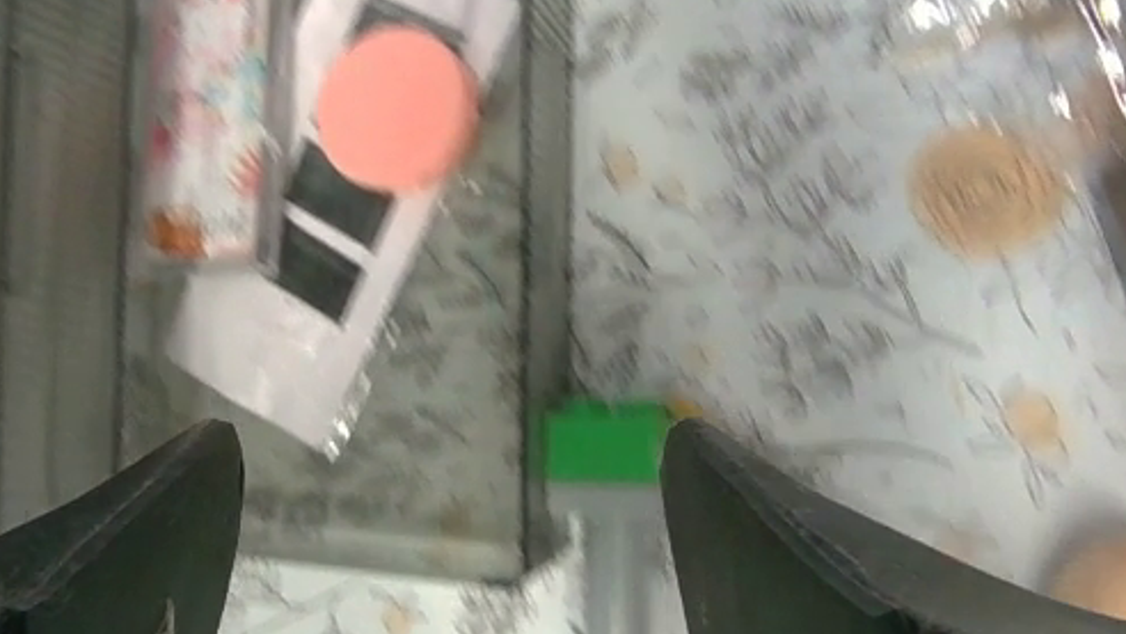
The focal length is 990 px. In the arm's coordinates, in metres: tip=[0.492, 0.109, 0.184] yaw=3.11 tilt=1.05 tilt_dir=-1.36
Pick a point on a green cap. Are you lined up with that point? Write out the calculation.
Green cap: pixel (605, 436)
Where the gripper would land, going straight down: (680, 442)
Gap right in the picture ≈ -0.015 m
Gap up in the picture ≈ 0.002 m
Picture right, in the arm's axes = (cos(yaw), sin(yaw)) = (cos(3.11), sin(3.11)) = (-1.000, 0.032)
Picture up, in the arm's axes = (-sin(yaw), cos(yaw)) = (-0.032, -1.000)
Move = gap right × picture right + gap up × picture up = -0.015 × (-1.000, 0.032) + 0.002 × (-0.032, -1.000) = (0.015, -0.002) m
Goal = tip + move = (0.492, 0.109) + (0.015, -0.002) = (0.507, 0.107) m
Length of the move = √(0.015² + (-0.002)²) = 0.015 m
Lined up (within 0.02 m)? 0.015 < 0.02, so yes
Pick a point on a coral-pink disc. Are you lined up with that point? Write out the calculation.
Coral-pink disc: pixel (394, 113)
Where the gripper would land, going straight down: (680, 442)
Gap right in the picture ≈ -0.084 m
Gap up in the picture ≈ 0.109 m
Picture right, in the arm's axes = (cos(yaw), sin(yaw)) = (cos(3.11), sin(3.11)) = (-1.000, 0.032)
Picture up, in the arm's axes = (-sin(yaw), cos(yaw)) = (-0.032, -1.000)
Move = gap right × picture right + gap up × picture up = -0.084 × (-1.000, 0.032) + 0.109 × (-0.032, -1.000) = (0.081, -0.112) m
Goal = tip + move = (0.492, 0.109) + (0.081, -0.112) = (0.573, -0.003) m
Length of the move = √(0.081² + (-0.112)²) = 0.138 m
Lined up (within 0.02 m)? 0.138 ≥ 0.02, so no
